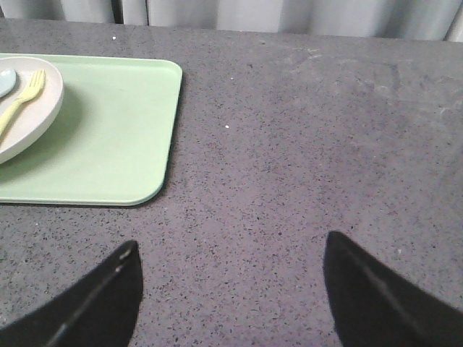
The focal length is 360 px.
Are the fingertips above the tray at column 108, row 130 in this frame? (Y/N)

N

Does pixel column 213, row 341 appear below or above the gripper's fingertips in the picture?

below

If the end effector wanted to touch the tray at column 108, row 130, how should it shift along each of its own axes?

left by 15.4cm, down by 4.3cm, forward by 32.7cm

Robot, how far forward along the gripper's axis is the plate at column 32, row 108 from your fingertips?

approx. 35.4cm

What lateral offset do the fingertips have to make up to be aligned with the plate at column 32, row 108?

left by 25.6cm

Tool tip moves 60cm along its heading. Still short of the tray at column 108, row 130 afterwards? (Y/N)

N

